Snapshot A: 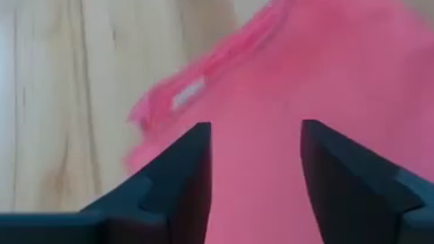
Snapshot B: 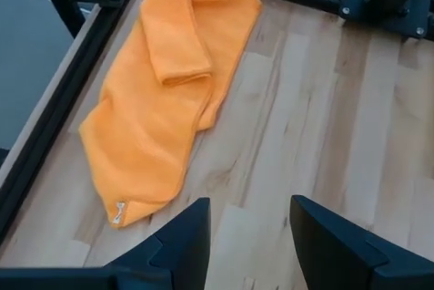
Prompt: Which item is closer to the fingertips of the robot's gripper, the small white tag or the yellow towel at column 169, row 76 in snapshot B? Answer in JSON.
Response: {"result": "small white tag"}

